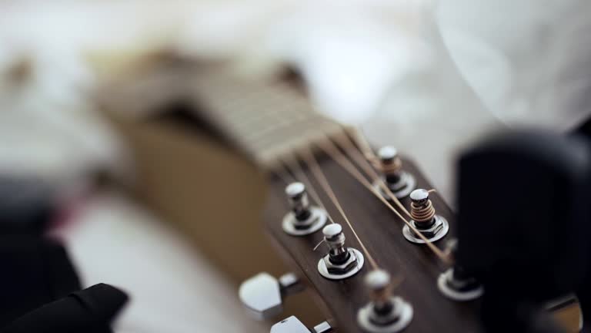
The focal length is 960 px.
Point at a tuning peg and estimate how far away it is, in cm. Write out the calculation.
Location: (268, 294)
Edges: (242, 303), (298, 281)
Apparent size = sqrt((298 - 242)^2 + (303 - 281)^2) = 60 px
Real size ≈ 2.1 cm
Distance from the camera = focal length * real size / apparent size = 960 * 2.1 / 60 = 33.6 cm
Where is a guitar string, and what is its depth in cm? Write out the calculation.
Location: (366, 183)
Edges: (317, 143), (448, 262)
Apparent size = sqrt((448 - 317)^2 + (262 - 143)^2) = 177 px
Real size ≈ 7.2 cm
Distance from the camera = focal length * real size / apparent size = 960 * 7.2 / 177 = 39.1 cm
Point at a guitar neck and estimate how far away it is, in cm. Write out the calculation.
Location: (228, 106)
Edges: (111, 83), (342, 134)
Apparent size = sqrt((342 - 111)^2 + (134 - 83)^2) = 237 px
Real size ≈ 13.1 cm
Distance from the camera = focal length * real size / apparent size = 960 * 13.1 / 237 = 53.1 cm
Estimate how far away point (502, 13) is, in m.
0.37
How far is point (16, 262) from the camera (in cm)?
35.4
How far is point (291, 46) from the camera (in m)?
0.65
